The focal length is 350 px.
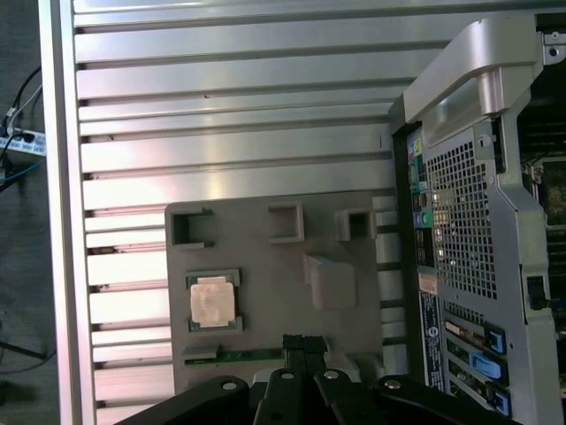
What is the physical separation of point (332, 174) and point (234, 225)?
4.58 inches

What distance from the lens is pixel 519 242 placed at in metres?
0.205

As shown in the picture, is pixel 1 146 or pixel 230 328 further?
pixel 1 146

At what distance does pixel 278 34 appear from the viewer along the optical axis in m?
0.380

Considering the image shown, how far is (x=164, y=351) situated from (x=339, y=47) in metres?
0.376

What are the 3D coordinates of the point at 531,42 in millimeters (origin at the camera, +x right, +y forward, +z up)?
(151, 209, 106)

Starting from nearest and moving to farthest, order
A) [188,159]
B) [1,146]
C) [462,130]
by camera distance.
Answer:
[462,130]
[188,159]
[1,146]

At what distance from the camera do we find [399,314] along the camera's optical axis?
0.371m

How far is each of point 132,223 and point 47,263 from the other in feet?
3.406

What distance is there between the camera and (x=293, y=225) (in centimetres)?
36.5

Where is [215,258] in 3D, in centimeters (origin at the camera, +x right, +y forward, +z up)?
(-7.0, 36.2, -4.3)

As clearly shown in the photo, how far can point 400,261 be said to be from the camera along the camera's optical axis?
1.226 feet

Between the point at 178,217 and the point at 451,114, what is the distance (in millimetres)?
255

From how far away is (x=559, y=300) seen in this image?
0.357 meters

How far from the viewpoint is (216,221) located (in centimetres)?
36.4

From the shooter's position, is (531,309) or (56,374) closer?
(531,309)

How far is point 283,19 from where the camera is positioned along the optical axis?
38.1 centimetres

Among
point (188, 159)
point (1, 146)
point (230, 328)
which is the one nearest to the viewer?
point (230, 328)

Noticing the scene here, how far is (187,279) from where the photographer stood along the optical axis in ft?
1.149

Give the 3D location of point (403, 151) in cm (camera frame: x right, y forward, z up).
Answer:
(12.4, 35.9, 6.7)

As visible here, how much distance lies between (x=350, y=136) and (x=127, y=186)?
9.59 inches

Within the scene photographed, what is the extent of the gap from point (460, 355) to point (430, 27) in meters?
0.342
